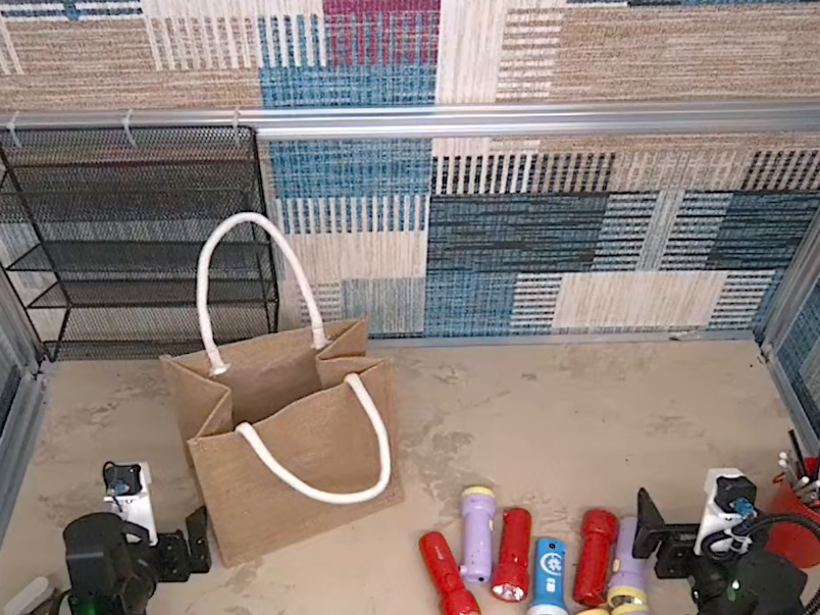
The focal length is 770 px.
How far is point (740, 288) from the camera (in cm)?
121.0
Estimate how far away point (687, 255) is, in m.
1.162
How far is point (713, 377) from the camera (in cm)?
118.8
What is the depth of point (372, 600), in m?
0.954
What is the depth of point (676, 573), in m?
0.853
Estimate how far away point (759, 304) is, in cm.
123.4
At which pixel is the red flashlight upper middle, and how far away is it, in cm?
(510, 583), 94.3 cm
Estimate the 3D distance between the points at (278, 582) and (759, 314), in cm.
87.1
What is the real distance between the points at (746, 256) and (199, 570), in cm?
90.6
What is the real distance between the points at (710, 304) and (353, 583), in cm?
73.1
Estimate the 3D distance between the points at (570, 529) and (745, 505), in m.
0.283
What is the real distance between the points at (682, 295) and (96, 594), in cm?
96.3
